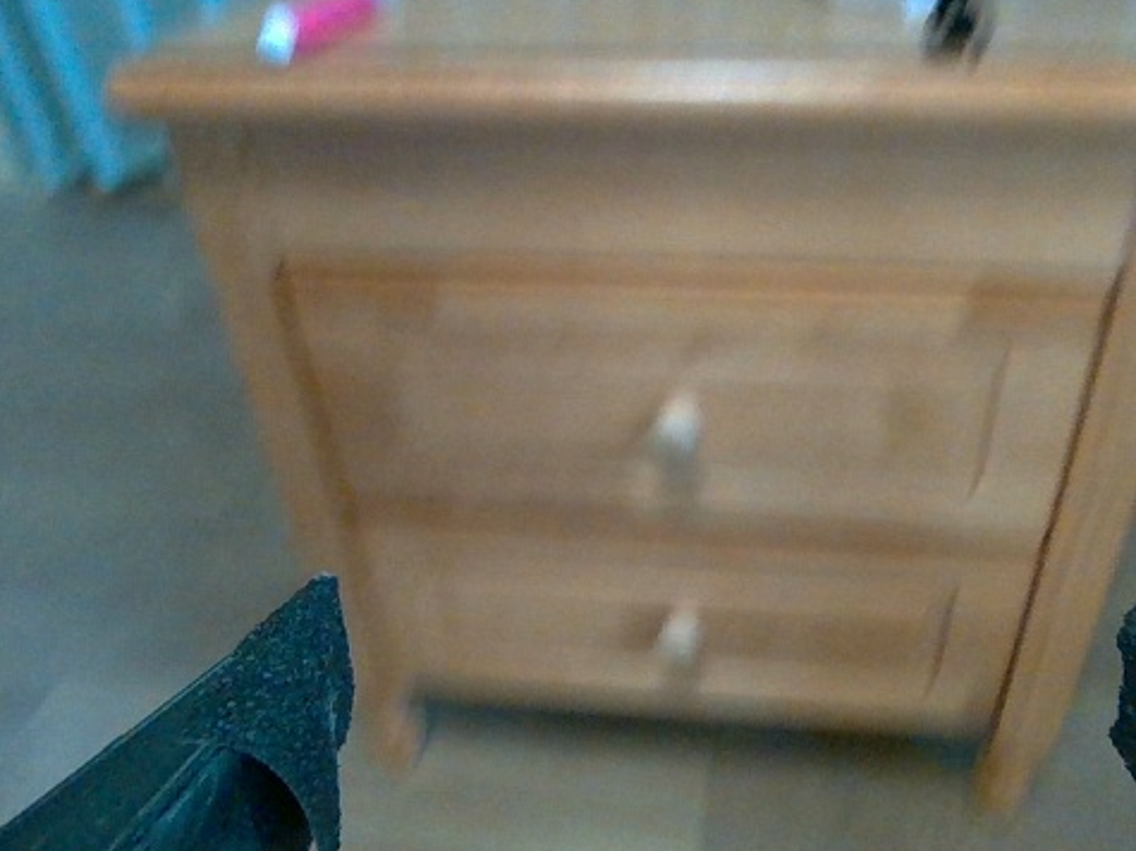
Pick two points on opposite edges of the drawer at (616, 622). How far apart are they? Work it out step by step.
Actual span ≈ 35.4 cm
Endpoints: (395, 608), (1009, 647)
Span in pixels = √((1009 − 395)² + (647 − 608)²) = 615 px
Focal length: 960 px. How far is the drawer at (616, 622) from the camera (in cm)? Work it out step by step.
Distance from the camera = focal length × actual span ÷ span in pixels = 960 × 35.4 ÷ 615 = 55.3 cm
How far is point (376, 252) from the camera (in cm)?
43.4
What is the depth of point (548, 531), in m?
0.51
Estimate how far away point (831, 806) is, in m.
0.64
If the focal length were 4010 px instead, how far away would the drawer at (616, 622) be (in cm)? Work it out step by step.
Distance from the camera = focal length × actual span ÷ span in pixels = 4010 × 35.4 ÷ 615 = 230.8 cm
